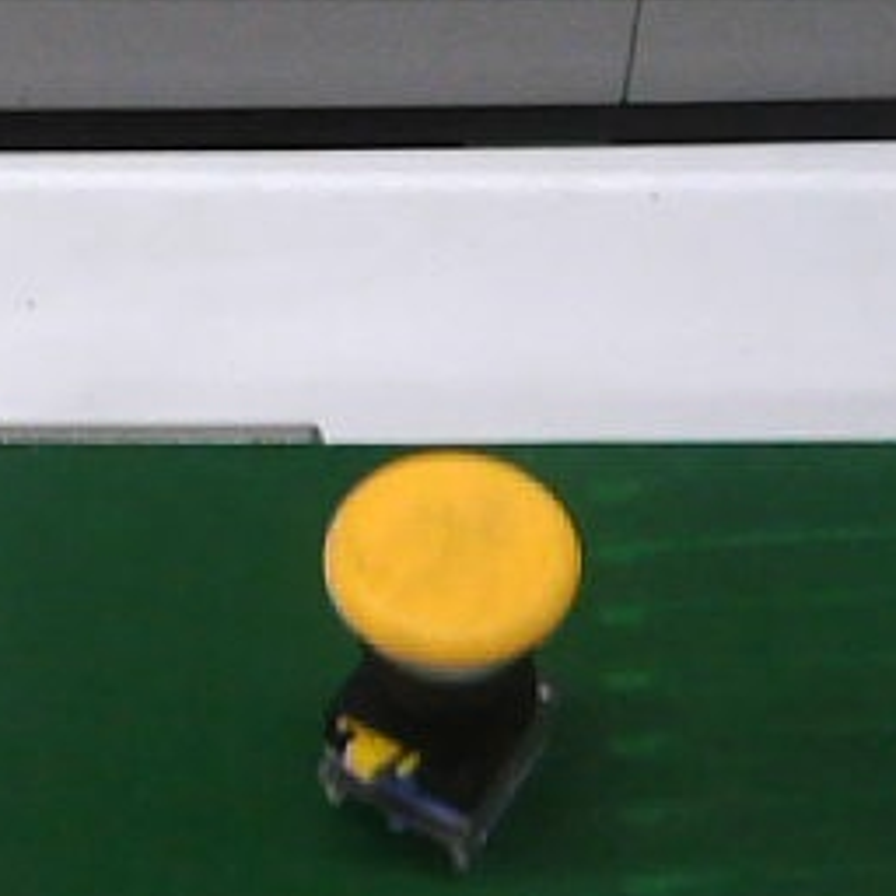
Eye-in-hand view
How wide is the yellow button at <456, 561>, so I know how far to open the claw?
approximately 1.5 inches
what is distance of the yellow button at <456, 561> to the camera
approximately 10.2 inches
